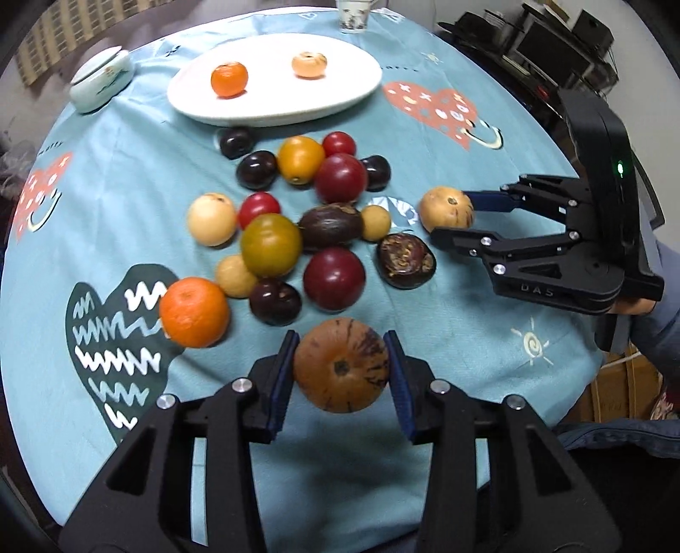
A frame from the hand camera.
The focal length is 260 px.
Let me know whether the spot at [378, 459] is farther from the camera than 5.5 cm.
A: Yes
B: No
A: Yes
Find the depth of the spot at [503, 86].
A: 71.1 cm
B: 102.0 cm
A: 71.1 cm
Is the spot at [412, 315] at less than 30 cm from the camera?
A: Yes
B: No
A: Yes
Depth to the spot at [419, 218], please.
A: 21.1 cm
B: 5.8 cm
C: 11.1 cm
A: 21.1 cm
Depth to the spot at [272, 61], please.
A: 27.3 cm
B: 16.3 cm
A: 27.3 cm
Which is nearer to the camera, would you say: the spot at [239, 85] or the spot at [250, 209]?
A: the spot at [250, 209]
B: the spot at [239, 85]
A: the spot at [250, 209]
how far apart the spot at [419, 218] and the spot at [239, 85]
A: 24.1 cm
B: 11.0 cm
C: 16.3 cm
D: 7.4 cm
A: 24.1 cm
